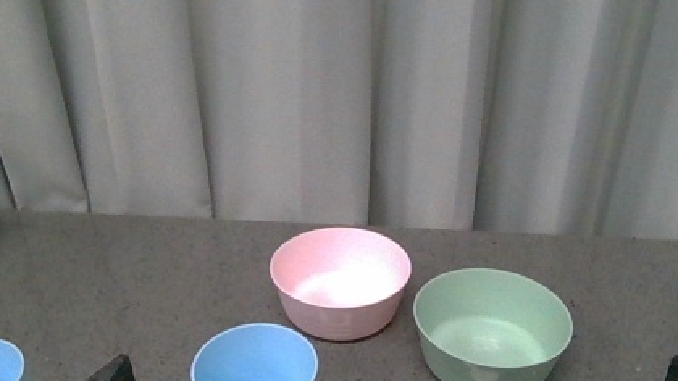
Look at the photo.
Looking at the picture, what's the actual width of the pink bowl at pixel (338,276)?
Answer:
114 mm.
